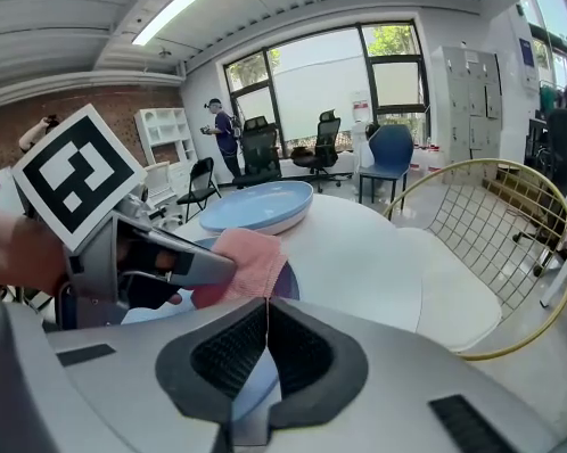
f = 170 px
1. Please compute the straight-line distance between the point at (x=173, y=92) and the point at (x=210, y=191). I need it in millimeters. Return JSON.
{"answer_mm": 2861}
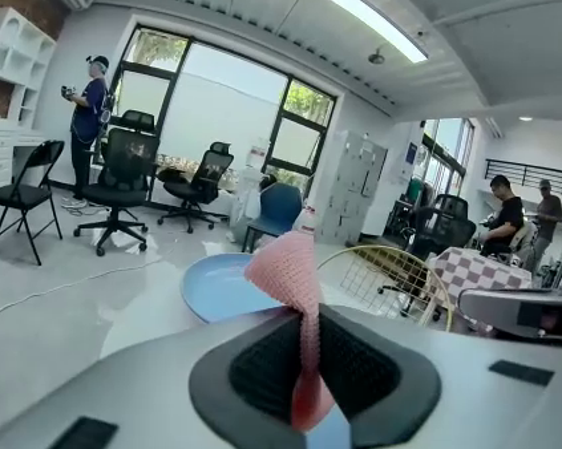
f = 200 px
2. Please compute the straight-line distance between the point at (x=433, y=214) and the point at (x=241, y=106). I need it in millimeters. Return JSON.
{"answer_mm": 2909}
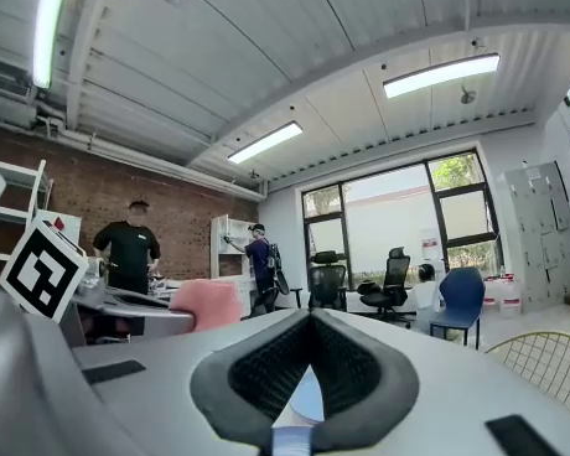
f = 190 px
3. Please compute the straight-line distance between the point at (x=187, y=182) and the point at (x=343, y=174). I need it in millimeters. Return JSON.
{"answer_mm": 2874}
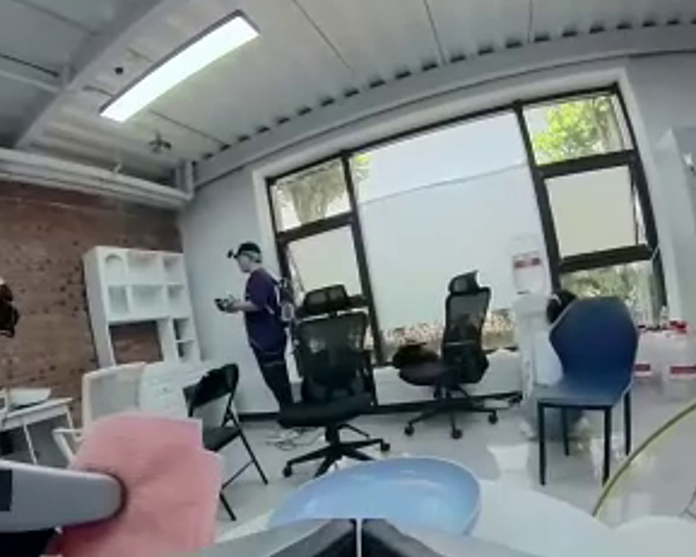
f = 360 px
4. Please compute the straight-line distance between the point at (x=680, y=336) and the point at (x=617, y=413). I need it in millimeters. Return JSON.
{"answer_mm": 685}
